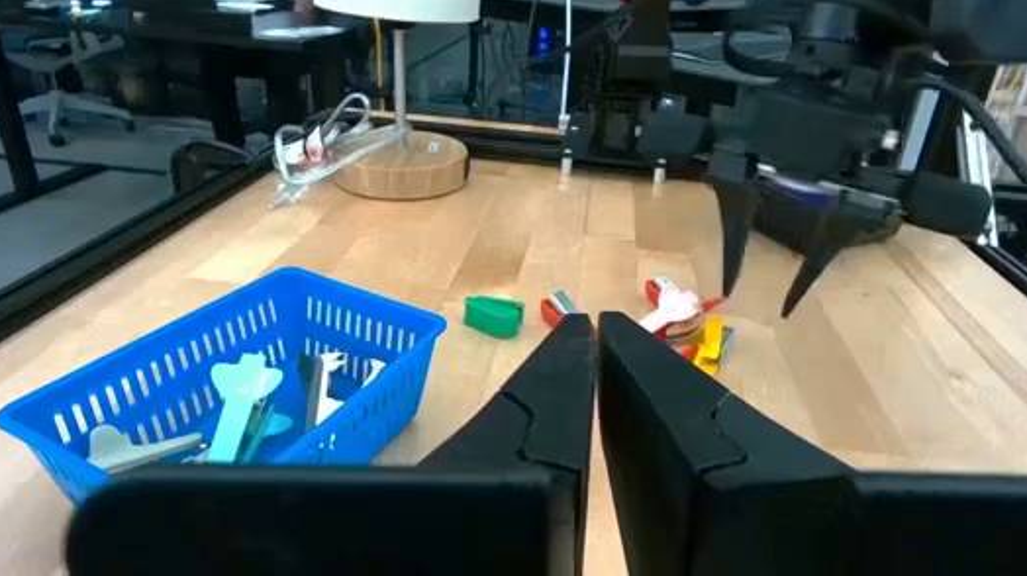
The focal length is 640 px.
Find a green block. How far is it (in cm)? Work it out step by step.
Position in the image: (492, 314)
Opposite edges: (465, 313), (522, 321)
Apparent size = √((522 − 465)² + (321 − 313)²) = 58 px
True size ≈ 3.9 cm
Depth = focal length × true size ÷ apparent size = 640 × 3.9 ÷ 58 = 43.0 cm
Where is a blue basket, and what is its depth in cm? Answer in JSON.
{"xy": [144, 390], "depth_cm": 29.0}
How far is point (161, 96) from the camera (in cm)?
342.1
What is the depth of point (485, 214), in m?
0.615
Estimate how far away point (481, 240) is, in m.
0.562
